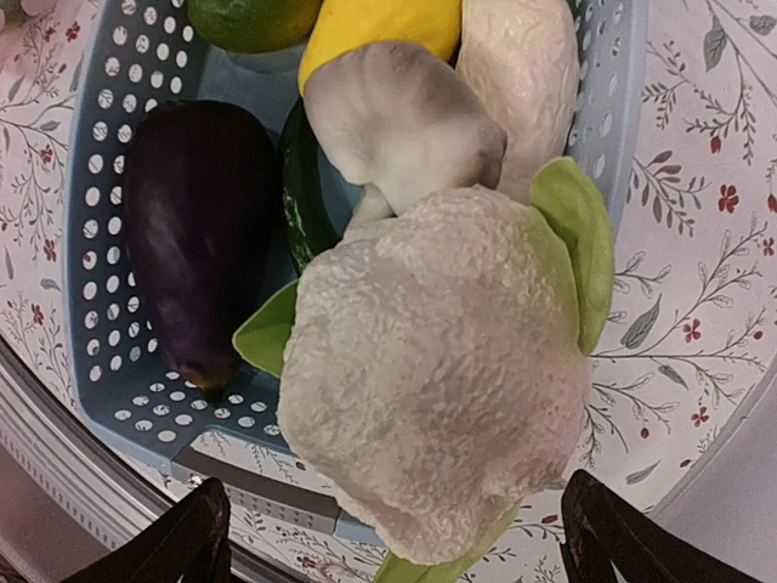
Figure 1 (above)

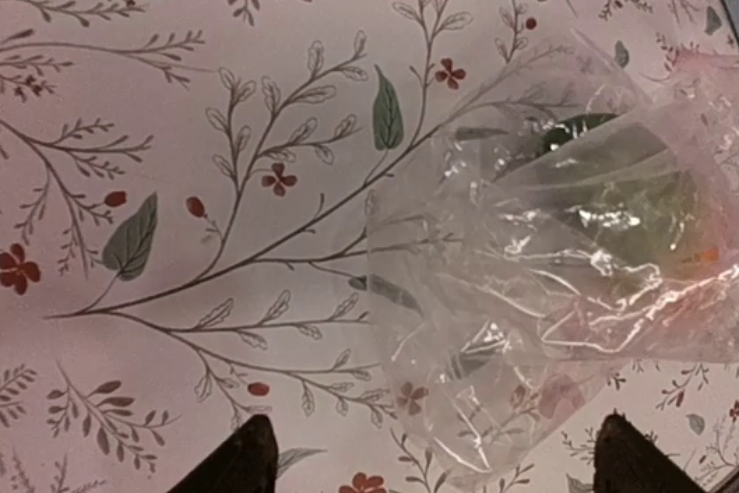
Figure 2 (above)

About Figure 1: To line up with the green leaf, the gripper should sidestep right.
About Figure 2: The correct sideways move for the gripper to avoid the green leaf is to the right.
